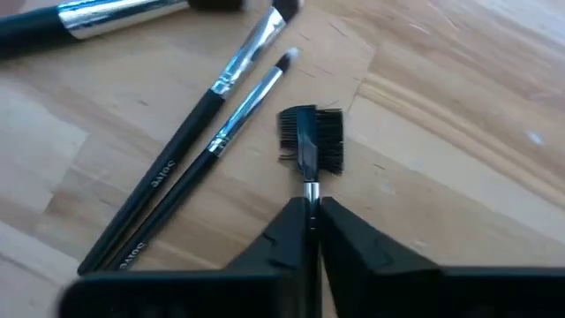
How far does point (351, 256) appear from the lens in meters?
0.07

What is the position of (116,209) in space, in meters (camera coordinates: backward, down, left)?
(-0.093, 0.017, 0.056)

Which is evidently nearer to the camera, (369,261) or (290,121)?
(369,261)

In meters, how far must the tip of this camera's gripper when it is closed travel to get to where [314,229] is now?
0.02

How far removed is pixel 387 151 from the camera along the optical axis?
100 millimetres

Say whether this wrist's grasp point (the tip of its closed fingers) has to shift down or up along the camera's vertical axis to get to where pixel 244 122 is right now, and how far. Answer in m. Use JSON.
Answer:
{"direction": "up", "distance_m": 0.031}

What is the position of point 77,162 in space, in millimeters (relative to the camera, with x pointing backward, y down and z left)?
(-95, 1, 70)

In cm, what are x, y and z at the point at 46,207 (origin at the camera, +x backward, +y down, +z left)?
(-9.3, 1.6, 7.9)

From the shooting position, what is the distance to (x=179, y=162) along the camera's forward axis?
95 mm

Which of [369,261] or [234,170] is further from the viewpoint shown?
[234,170]

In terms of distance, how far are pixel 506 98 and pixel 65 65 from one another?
15.6 centimetres

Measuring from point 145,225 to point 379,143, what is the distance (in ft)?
0.27

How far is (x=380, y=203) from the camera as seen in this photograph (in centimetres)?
9.9

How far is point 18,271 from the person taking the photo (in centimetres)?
9.1

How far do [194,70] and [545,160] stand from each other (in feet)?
0.42

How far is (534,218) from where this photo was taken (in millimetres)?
101

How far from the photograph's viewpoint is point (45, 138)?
0.10m

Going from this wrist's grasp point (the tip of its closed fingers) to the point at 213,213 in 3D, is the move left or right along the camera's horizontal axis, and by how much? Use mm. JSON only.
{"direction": "left", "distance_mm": 36}

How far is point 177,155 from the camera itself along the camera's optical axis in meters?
0.09

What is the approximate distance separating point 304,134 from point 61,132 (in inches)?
3.20

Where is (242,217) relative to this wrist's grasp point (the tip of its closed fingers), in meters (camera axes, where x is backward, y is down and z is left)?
(0.013, 0.001, 0.026)

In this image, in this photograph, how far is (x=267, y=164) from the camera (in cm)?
9.5

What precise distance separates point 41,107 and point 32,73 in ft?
0.04

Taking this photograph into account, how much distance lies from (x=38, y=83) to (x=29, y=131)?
1.6 centimetres
